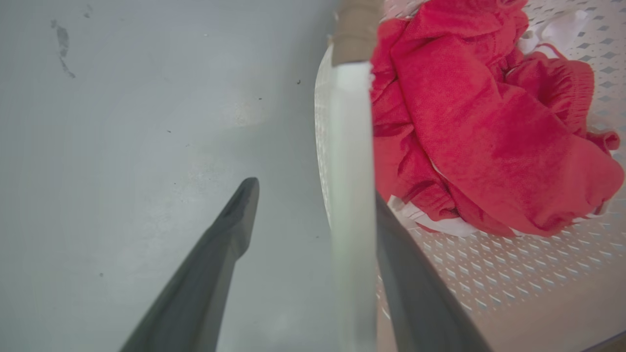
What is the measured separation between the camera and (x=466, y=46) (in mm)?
181

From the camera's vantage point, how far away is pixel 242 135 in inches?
8.03

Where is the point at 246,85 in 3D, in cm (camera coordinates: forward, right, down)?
(19.7, -5.4, -6.9)

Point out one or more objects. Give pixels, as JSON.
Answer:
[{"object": "white handle", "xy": [350, 146]}]

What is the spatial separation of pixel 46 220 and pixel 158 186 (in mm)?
108

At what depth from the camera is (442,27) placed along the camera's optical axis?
17.3cm

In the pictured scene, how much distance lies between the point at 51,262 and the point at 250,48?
0.881 feet

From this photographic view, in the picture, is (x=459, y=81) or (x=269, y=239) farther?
(x=269, y=239)

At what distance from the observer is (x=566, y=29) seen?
0.196 metres

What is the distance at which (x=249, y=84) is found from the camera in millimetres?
197

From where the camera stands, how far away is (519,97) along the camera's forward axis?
0.636 feet

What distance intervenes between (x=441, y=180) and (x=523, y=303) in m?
0.114

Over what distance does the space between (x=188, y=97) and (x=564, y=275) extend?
0.354 metres

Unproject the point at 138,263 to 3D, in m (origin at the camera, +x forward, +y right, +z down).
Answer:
(0.219, -0.162, 0.089)

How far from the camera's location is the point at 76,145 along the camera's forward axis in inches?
7.57

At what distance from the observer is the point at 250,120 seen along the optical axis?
202 millimetres
